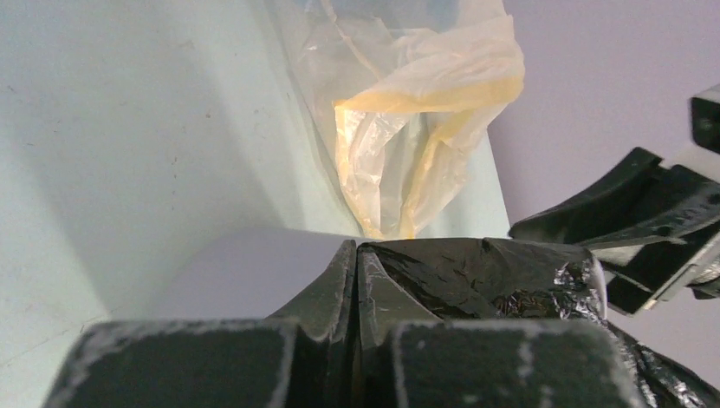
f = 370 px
The point at x=604, y=55 has a depth from the camera of 64.1 cm.
Of the point at x=355, y=118 and the point at x=645, y=161, the more distant from the viewpoint is the point at x=355, y=118.
From where the picture was taken, the point at x=575, y=153 is about 70.9 cm away.
